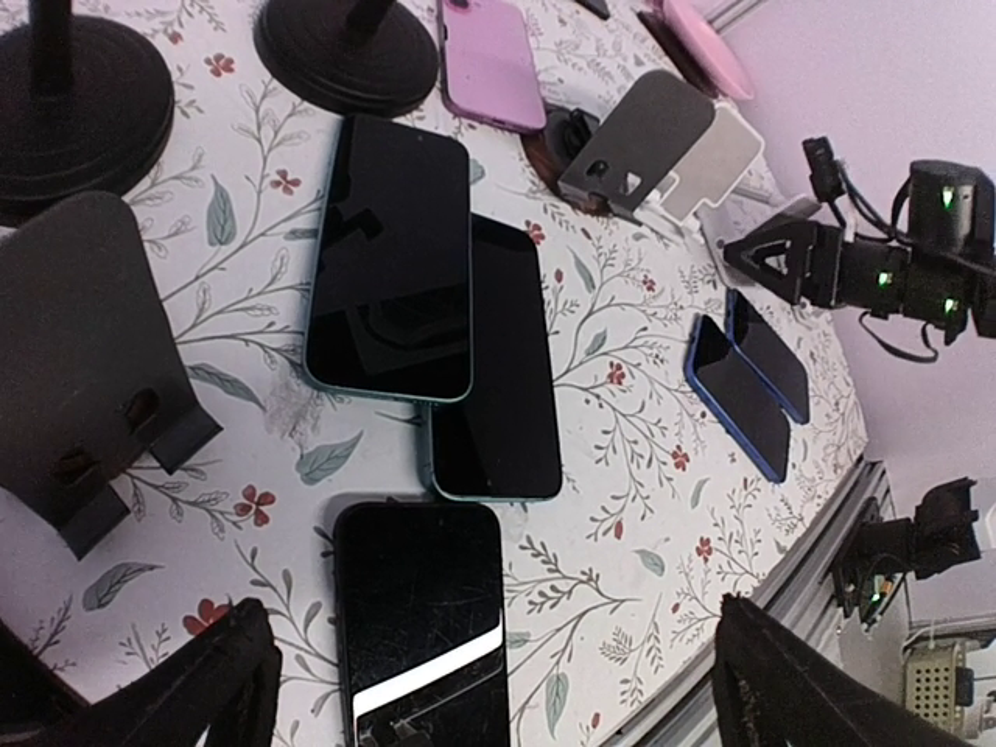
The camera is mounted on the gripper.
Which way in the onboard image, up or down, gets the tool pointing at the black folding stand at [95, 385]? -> Up.
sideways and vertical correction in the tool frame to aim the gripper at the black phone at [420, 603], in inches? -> 1.1 in left and 3.0 in down.
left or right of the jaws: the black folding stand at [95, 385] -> Left.
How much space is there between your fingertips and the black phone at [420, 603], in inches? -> 4.2 in.
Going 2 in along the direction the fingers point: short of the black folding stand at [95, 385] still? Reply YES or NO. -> NO.
